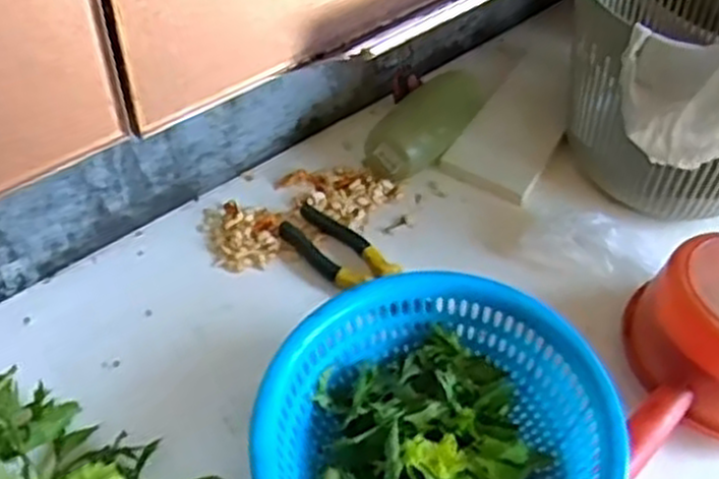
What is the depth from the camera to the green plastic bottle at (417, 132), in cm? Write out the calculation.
Edge pixels: (374, 174), (473, 75)
Actual size across the view ≈ 15.4 cm
Apparent size = sqrt((473 - 374)^2 + (174 - 75)^2) = 140 px
Focal length ≈ 800 px
Distance from the camera = focal length * actual size / apparent size = 800 * 15.4 / 140 = 88.0 cm
